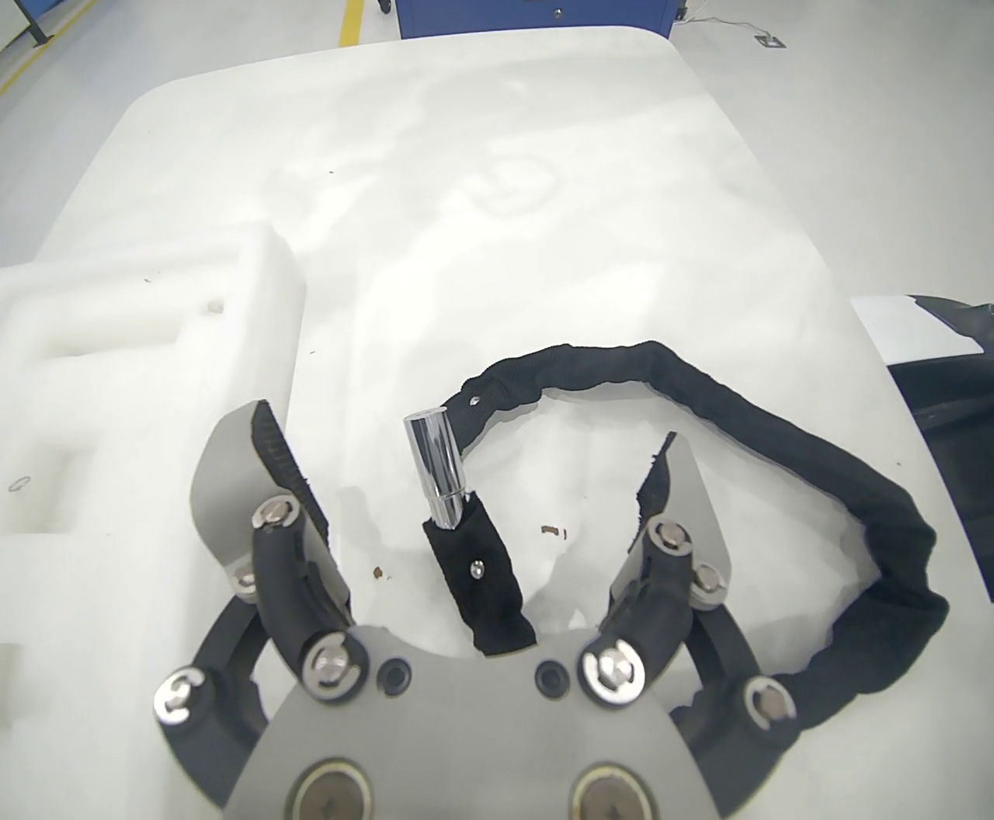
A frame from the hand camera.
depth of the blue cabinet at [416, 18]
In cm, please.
72
